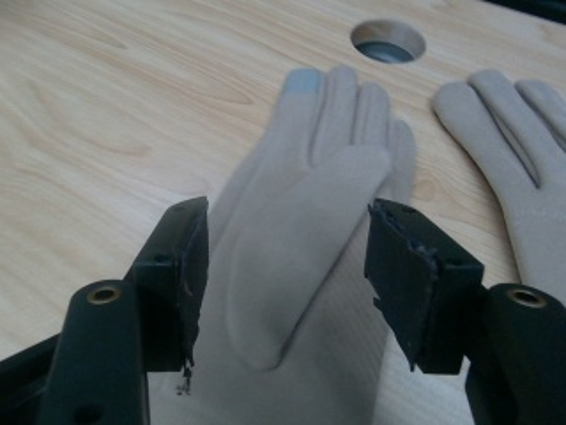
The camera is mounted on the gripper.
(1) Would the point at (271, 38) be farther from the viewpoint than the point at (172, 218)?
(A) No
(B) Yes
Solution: (B)
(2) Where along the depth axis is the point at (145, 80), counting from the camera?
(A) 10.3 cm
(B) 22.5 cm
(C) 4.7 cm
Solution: (B)
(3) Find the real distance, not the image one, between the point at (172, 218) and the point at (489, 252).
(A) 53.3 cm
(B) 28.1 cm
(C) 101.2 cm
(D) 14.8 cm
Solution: (D)
